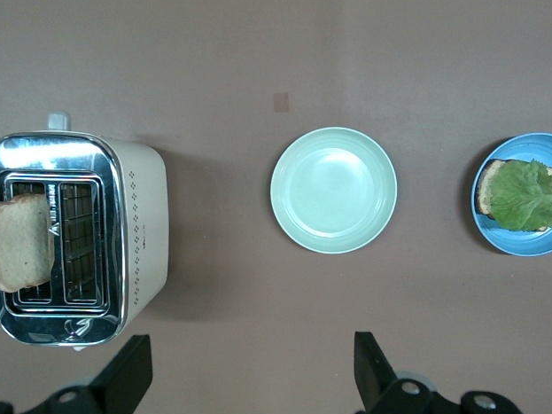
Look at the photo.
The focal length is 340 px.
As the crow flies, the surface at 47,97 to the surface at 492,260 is 30.6 inches.
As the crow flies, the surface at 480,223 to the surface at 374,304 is 8.6 inches.
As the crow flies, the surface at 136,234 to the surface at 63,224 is 3.1 inches.
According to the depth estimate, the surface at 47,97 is 21.3 inches from the camera.
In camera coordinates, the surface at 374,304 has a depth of 23.0 inches.
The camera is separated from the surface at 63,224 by 15.3 inches.
